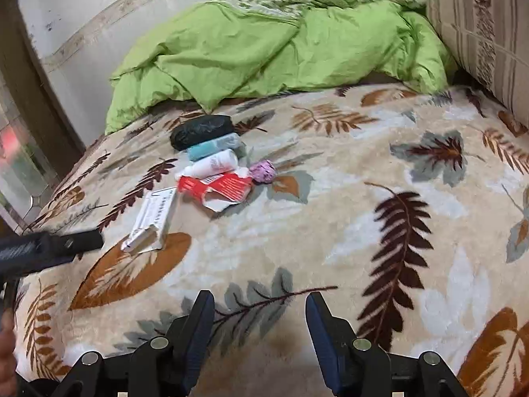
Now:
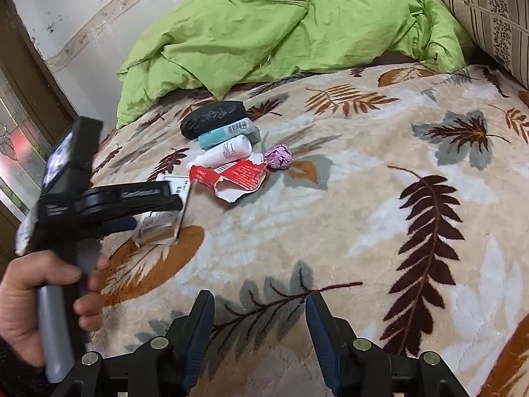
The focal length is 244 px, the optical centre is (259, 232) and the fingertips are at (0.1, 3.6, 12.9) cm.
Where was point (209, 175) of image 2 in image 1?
[197, 186]
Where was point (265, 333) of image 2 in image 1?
[249, 331]
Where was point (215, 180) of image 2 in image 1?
[203, 190]
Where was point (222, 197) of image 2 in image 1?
[209, 206]
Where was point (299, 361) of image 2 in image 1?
[281, 357]
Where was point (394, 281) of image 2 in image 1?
[367, 286]
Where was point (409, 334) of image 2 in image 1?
[381, 332]
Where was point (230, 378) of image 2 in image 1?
[216, 374]
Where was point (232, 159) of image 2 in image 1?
[219, 172]
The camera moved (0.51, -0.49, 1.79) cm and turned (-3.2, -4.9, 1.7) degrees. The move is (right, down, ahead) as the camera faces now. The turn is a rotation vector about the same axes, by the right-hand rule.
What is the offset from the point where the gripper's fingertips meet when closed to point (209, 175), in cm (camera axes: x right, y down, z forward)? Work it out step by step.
Match in image 1: (197, 186)
Lens distortion: small
Corrected for the turn = (197, 186) rotated by (3.2, 4.9, -1.7) degrees = (217, 174)
Disparity in x = 217 − 209 = 8 px, too small to triangulate
Depth by eye ≈ 25.4 cm
Right of the camera ≈ -5.4 cm
Down from the camera ≈ -6.1 cm
From the fingertips = (right, down, depth) − fingertips = (-5.4, -6.1, 25.4) − (0.1, 3.6, 12.9) = (-5.5, -9.7, 12.5) cm
Between the fingers? no
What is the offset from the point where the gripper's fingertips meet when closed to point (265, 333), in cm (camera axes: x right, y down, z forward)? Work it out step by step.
Match in image 1: (249, 331)
Lens distortion: small
Corrected for the turn = (249, 331) rotated by (3.2, 4.9, -1.7) degrees = (273, 315)
Disparity in y = 315 − 333 = -18 px
Pixels from centre = 315 − 232 = 83 px
Depth = (focal length × move down − pixels from centre × move ahead) / disparity = (244 × (-0.49) − 83 × 1.79) / (-18) = (-119.56 − 148.57) / (-18) = -268.13 / (-18) = 14.9 cm
Right of the camera ≈ 0.4 cm
Down from the camera ≈ 6.6 cm
From the fingertips = (right, down, depth) − fingertips = (0.4, 6.6, 14.9) − (0.1, 3.6, 12.9) = (0.3, 3.0, 2.0) cm
Between the fingers? no
